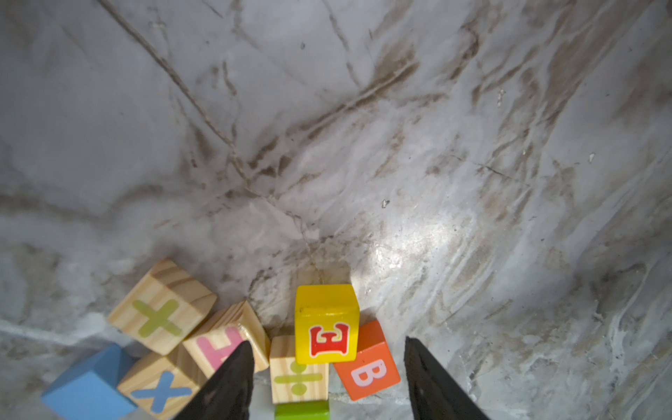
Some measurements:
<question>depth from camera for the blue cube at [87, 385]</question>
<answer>0.107m</answer>
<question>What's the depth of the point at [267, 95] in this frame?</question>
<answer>0.093m</answer>
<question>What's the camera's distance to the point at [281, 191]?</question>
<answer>0.105m</answer>
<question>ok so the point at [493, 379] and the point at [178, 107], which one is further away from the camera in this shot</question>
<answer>the point at [493, 379]</answer>
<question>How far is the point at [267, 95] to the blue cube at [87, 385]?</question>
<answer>0.145m</answer>
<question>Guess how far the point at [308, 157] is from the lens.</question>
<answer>0.101m</answer>
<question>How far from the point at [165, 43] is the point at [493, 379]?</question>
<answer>0.241m</answer>
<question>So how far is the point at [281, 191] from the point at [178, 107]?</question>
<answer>0.049m</answer>
